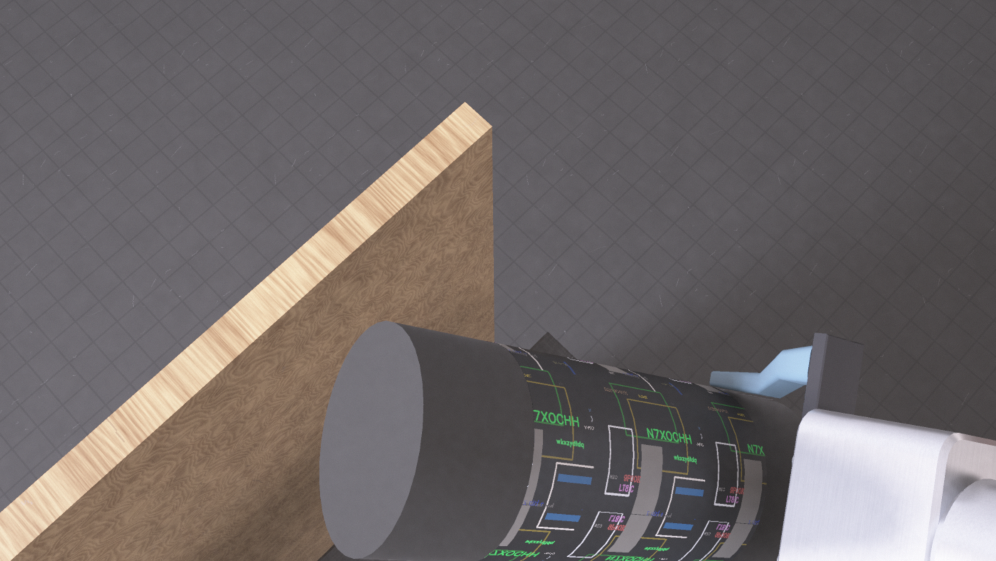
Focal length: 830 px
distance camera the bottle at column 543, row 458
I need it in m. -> About 0.26 m
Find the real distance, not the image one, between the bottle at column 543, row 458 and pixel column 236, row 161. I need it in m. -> About 1.57 m
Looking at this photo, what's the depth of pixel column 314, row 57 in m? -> About 1.77 m
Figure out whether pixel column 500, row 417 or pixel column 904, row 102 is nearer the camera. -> Pixel column 500, row 417
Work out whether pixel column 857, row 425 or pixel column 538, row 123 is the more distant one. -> Pixel column 538, row 123
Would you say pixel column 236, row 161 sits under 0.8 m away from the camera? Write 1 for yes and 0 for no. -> 0
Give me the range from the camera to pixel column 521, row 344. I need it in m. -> About 1.59 m
